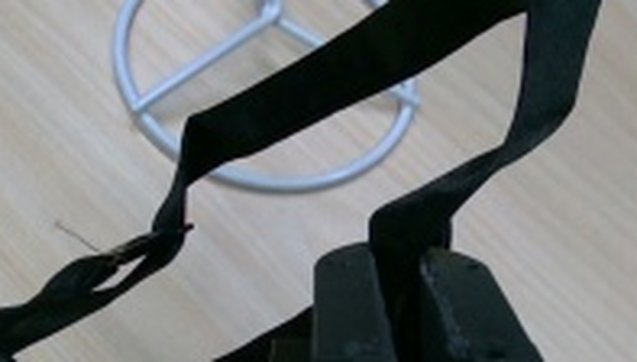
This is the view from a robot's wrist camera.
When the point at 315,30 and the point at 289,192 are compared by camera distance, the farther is the point at 315,30.
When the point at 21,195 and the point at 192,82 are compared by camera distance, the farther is the point at 192,82.
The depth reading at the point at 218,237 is 27.9 cm.
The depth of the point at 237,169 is 29.3 cm.
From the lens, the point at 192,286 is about 26.7 cm away.
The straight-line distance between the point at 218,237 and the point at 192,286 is 2.3 cm.
